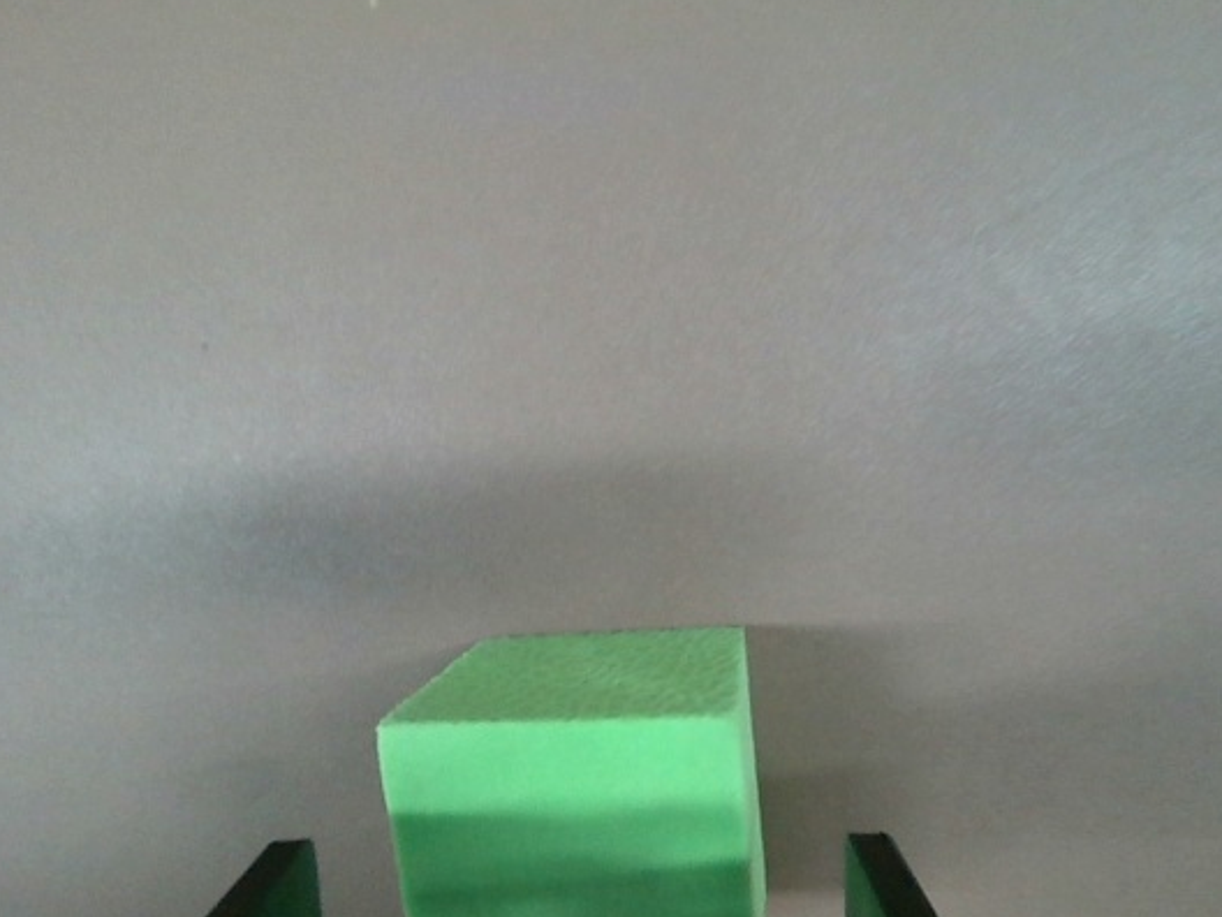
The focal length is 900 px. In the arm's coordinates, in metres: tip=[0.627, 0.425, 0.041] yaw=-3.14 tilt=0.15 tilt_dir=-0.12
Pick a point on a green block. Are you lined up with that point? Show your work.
Green block: pixel (579, 839)
Going straight down, the gripper lands at: (585, 848)
Gap right in the picture ≈ 0.005 m
Gap up in the picture ≈ 0.014 m
Picture right, in the arm's axes = (cos(yaw), sin(yaw)) = (cos(-3.14), sin(-3.14)) = (-1.000, -0.002)
Picture up, in the arm's axes = (-sin(yaw), cos(yaw)) = (0.002, -1.000)
Move = gap right × picture right + gap up × picture up = 0.005 × (-1.000, -0.002) + 0.014 × (0.002, -1.000) = (-0.005, -0.014) m
New position = tip + move = (0.627, 0.425) + (-0.005, -0.014) = (0.622, 0.411) m
Length of the move = √((-0.005)² + (-0.014)²) = 0.015 m
Lined up (within 0.02 m)? 0.015 < 0.02, so yes
